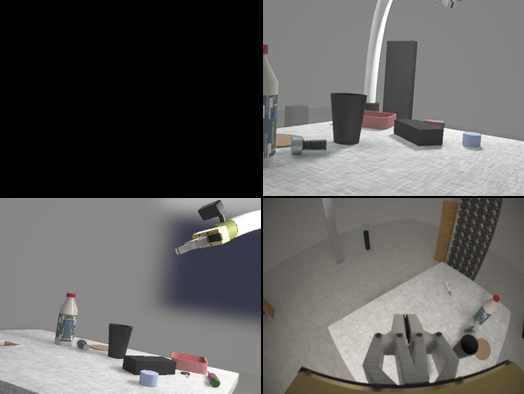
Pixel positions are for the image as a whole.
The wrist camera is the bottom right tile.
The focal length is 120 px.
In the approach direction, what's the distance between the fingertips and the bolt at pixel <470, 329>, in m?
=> around 0.244 m
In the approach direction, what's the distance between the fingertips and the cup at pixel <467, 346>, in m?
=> around 0.169 m
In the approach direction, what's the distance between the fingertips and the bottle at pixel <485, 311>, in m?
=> around 0.233 m
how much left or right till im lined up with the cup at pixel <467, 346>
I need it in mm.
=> right by 253 mm
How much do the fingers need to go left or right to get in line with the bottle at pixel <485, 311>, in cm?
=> right by 35.6 cm
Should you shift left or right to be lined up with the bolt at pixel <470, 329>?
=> right
